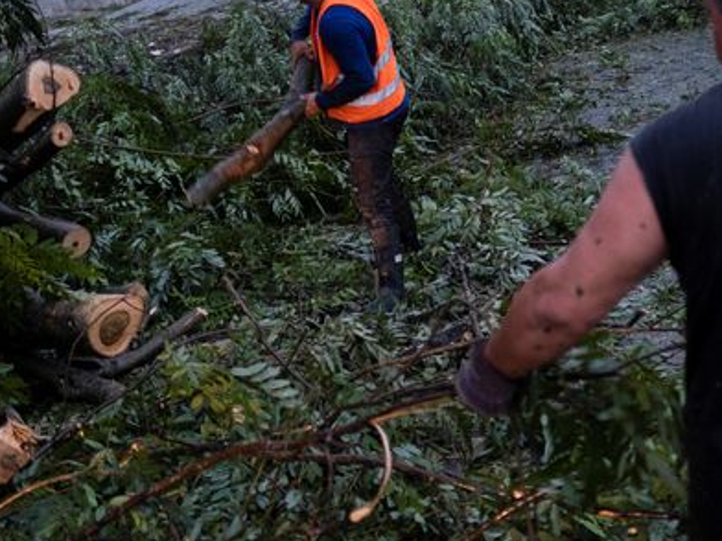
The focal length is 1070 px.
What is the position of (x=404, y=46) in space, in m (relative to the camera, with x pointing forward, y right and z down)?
(7.70, 0.31, -1.63)

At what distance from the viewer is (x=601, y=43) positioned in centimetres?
991

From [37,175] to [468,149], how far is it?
9.34 feet

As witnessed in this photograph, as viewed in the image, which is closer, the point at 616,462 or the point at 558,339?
the point at 558,339

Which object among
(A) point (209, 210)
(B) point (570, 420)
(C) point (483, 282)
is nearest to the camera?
(B) point (570, 420)

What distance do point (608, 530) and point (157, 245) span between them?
323cm

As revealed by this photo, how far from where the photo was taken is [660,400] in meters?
2.00

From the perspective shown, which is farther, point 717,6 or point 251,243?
point 251,243

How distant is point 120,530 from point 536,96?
602cm

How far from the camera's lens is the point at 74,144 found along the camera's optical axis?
5786 mm

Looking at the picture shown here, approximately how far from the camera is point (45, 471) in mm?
3733

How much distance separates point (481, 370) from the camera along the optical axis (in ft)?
6.33

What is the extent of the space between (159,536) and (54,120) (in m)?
2.11

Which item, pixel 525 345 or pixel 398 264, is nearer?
pixel 525 345

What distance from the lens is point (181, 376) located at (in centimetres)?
309

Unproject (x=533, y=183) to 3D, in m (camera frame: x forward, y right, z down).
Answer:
(6.16, 1.00, -0.51)

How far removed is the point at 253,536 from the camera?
258 cm

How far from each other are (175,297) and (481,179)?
6.50 feet

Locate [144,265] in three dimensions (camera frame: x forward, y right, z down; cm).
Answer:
(537, -104, -3)

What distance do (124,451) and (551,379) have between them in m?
1.88

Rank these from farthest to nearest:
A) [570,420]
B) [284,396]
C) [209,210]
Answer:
1. [209,210]
2. [284,396]
3. [570,420]

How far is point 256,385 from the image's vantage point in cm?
312

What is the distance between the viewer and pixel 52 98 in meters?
4.25
